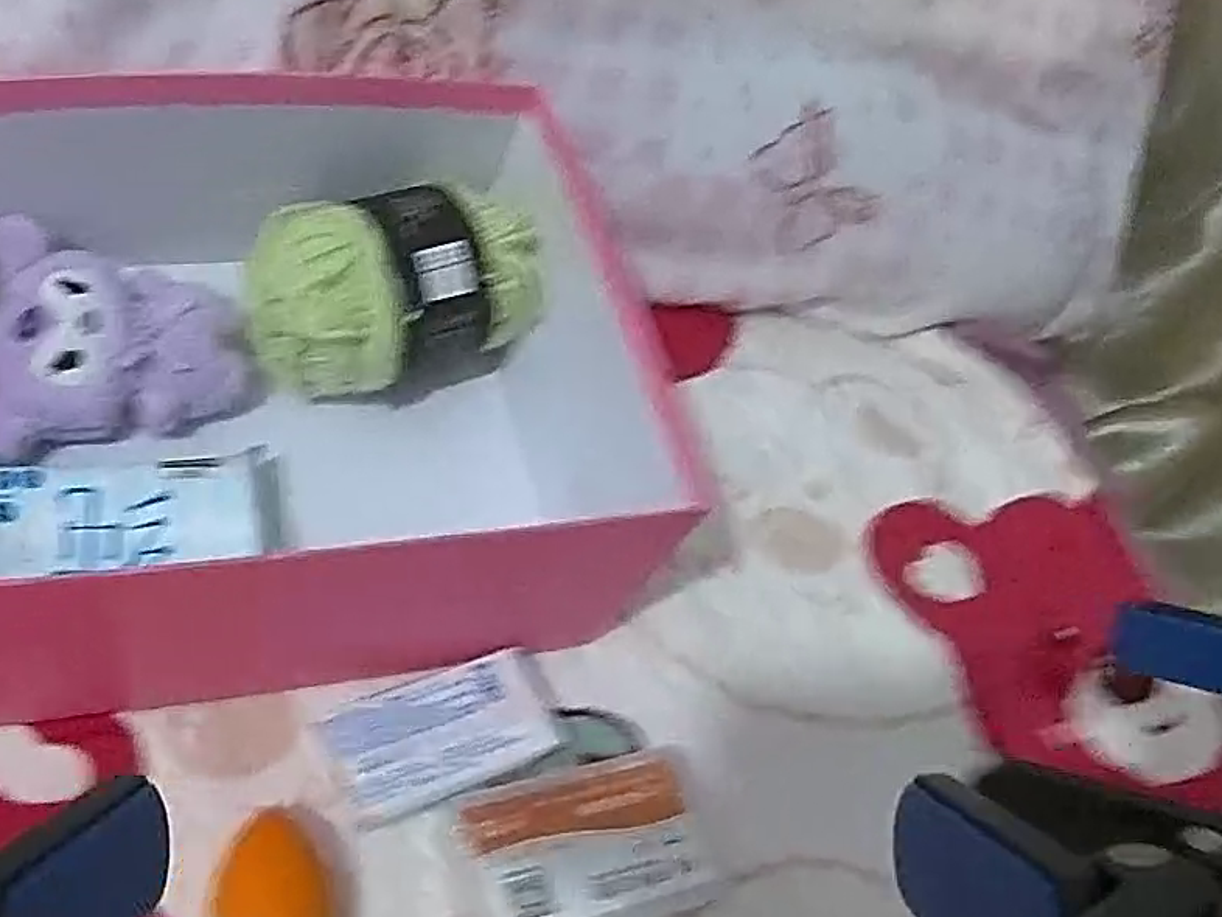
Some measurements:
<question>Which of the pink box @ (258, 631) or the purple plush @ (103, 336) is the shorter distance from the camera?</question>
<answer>pink box</answer>
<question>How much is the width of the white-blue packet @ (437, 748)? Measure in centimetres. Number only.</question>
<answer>4.5</answer>
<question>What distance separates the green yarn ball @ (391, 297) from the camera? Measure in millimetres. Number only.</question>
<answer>434</answer>
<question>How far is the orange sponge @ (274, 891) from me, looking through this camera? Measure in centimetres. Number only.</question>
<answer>34.5</answer>
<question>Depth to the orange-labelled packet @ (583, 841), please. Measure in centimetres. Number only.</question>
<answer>38.6</answer>
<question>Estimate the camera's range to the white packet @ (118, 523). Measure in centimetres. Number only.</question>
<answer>39.3</answer>
